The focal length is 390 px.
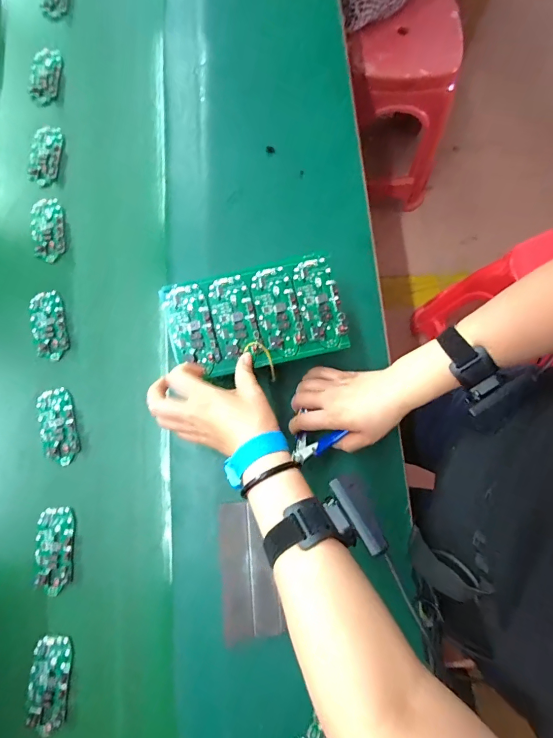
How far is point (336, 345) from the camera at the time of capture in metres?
0.432

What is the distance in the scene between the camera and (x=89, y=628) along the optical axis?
0.453 m

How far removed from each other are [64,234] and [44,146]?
0.475 ft

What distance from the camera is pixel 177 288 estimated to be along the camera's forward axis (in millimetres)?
419

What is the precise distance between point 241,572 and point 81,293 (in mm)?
421

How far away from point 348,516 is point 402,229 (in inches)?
48.33

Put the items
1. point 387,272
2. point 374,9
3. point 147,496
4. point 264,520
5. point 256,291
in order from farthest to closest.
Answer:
point 387,272, point 374,9, point 147,496, point 256,291, point 264,520

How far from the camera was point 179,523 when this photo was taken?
47.0 cm

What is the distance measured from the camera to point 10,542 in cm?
47.7

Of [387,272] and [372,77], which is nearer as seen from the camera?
[372,77]

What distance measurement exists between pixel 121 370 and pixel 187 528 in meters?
0.219

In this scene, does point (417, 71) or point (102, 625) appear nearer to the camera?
point (102, 625)

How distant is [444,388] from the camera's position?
0.384 m

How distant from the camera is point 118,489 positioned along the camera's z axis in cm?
48.9

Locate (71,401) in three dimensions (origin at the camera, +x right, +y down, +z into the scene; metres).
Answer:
(-0.267, 0.043, 0.511)

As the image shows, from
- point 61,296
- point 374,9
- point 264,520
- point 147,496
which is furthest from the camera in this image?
point 374,9

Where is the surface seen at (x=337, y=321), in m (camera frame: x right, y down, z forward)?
(0.067, -0.052, 0.431)

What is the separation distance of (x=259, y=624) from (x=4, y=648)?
0.289m

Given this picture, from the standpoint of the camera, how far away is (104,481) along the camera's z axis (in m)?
0.493

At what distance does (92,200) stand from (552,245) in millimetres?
871

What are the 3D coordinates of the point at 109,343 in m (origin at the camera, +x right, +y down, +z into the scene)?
(-0.225, -0.035, 0.529)

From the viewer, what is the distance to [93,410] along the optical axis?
0.510m

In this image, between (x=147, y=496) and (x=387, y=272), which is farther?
(x=387, y=272)
